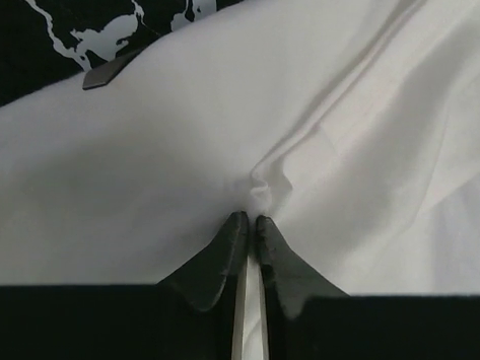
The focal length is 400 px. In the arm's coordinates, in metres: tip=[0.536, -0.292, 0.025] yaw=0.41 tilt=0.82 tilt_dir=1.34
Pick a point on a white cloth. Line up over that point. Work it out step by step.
White cloth: at (373, 103)
Spot straight below the gripper: (251, 224)
Error right in the image: about 0.051 m
Error up in the image: about 0.044 m
Image right, in the arm's axes = (cos(yaw), sin(yaw)) = (cos(0.41), sin(0.41)) = (0.917, 0.399)
Image up, in the arm's axes = (-sin(yaw), cos(yaw)) = (-0.399, 0.917)
Move = error right * image right + error up * image up = 0.051 * (0.917, 0.399) + 0.044 * (-0.399, 0.917) = (0.029, 0.061) m
New position = tip + move = (0.536, -0.292) + (0.029, 0.061) = (0.565, -0.231) m
Length of the move = sqrt(0.029^2 + 0.061^2) = 0.068 m
Lined up to begin with (within 0.02 m)? 0.068 >= 0.02, so no
